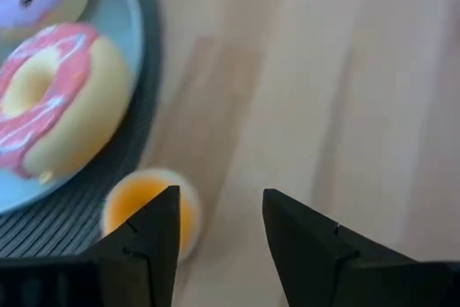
**Tell me how far into the scene the pink-frosted donut @ (x=55, y=101) sits, measured from the camera. Tell me briefly.**
13.7 centimetres from the camera.

**Planning a pinch grasp on the pink-frosted donut @ (x=55, y=101): how wide is it? Tell me briefly.**
Best guess: 6.8 centimetres.

